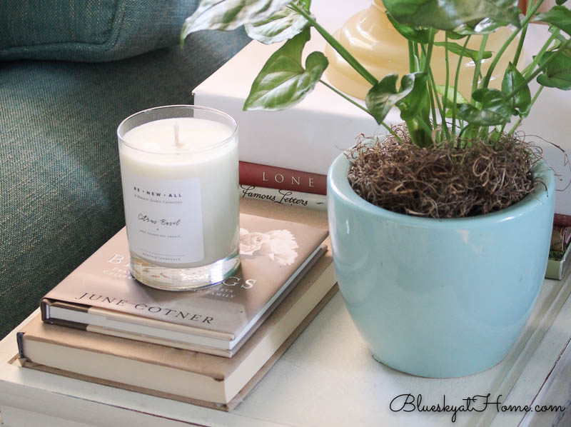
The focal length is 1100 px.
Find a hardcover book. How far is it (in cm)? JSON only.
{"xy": [180, 363], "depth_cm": 71.4}
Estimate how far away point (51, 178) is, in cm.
97.8
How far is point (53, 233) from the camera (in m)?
0.96
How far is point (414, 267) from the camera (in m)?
0.68
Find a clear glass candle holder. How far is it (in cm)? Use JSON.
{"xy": [181, 195], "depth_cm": 72.5}
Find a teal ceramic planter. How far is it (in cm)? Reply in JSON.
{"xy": [439, 278], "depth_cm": 67.9}
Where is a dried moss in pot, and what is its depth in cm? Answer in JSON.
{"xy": [442, 176], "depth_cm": 67.7}
